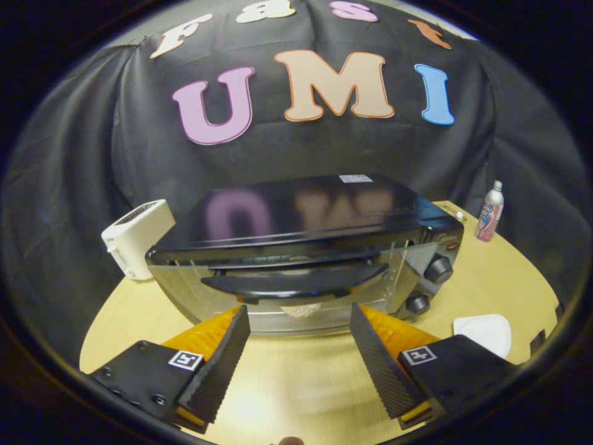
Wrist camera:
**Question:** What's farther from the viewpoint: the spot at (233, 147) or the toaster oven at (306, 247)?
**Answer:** The spot at (233, 147) lies farther out.

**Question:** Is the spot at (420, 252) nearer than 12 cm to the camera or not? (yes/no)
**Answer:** No.

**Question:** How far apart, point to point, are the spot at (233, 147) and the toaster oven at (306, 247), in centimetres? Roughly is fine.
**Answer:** It's about 56 cm.

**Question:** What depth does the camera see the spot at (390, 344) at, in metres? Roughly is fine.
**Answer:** It's about 0.08 m away.

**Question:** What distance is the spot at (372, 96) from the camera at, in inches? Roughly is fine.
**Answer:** Estimated at 19 in.

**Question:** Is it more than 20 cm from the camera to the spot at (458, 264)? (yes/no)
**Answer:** Yes.

